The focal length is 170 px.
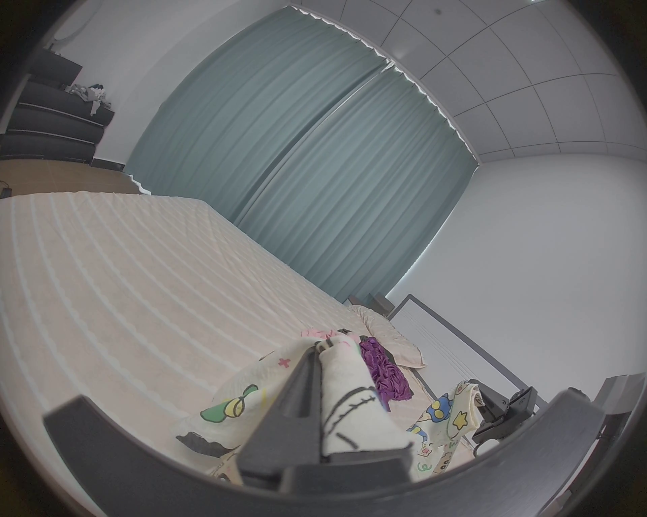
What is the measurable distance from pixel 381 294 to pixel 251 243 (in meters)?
1.521

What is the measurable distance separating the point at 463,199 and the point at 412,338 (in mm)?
1751

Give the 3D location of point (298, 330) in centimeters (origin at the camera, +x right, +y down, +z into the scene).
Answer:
(-9.7, 28.6, 66.1)

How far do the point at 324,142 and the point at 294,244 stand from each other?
1.003 m

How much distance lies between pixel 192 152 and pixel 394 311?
2556 millimetres

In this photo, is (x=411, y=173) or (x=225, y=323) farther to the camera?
(x=411, y=173)

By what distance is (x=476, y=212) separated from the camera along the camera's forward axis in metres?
1.452

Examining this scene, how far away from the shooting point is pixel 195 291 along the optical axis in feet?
1.424

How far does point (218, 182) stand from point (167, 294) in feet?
4.760

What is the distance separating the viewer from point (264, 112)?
129.0cm

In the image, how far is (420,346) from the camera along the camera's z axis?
1166 millimetres

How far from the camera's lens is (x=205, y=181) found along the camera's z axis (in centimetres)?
138.6

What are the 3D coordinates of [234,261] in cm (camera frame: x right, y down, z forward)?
(-41.4, 1.5, 76.2)

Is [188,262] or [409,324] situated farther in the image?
[409,324]

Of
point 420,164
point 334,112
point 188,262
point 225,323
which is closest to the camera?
point 225,323

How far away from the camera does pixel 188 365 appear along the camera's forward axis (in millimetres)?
249

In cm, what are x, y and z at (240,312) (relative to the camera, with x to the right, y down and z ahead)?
(-26.0, 17.4, 51.1)

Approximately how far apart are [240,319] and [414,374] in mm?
1274

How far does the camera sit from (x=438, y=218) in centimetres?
181.5

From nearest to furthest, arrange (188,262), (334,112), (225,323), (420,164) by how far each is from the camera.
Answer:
1. (225,323)
2. (188,262)
3. (334,112)
4. (420,164)

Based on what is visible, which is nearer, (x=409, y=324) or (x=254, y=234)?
(x=409, y=324)

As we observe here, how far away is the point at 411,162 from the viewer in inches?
62.82

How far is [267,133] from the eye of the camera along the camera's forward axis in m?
1.350
